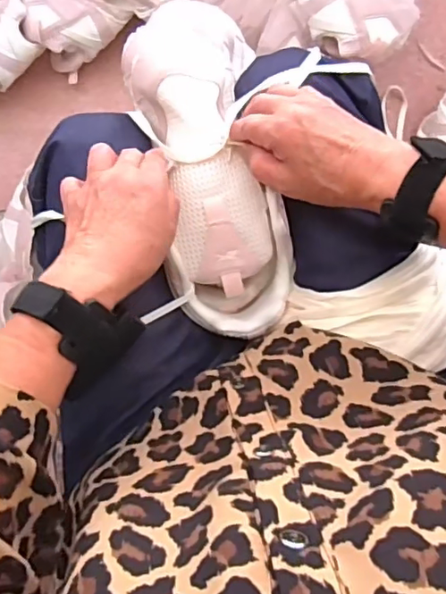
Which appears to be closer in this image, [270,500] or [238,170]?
[270,500]

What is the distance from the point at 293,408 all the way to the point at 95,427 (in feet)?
0.566

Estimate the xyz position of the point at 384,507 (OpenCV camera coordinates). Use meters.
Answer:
(0.066, 0.086, 0.245)

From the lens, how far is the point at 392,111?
0.840m

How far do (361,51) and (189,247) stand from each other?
39.4 cm

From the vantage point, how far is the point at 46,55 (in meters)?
0.802

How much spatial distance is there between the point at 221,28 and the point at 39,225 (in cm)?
24.4

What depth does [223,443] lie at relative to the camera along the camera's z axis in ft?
1.141

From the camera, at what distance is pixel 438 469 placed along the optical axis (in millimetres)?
270

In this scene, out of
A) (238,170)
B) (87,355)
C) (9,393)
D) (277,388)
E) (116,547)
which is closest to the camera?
(116,547)

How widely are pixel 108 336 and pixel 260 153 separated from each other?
0.165 m

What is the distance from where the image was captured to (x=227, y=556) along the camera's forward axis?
238mm

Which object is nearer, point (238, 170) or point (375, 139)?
point (375, 139)

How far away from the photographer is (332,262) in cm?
43.3

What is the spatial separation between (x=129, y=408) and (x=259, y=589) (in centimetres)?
23.5

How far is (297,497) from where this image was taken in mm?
275

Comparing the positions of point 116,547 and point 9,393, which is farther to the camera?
point 9,393

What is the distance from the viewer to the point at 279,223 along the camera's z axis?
0.422m

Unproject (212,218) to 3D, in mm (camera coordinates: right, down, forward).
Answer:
(-8, -62, 424)

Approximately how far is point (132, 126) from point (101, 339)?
0.659 ft

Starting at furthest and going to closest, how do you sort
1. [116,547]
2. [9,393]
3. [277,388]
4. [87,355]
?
[277,388], [87,355], [9,393], [116,547]

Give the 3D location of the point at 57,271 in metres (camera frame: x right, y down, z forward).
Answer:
(-0.100, -0.016, 0.330)

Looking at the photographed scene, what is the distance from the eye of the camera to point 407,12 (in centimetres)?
64.9
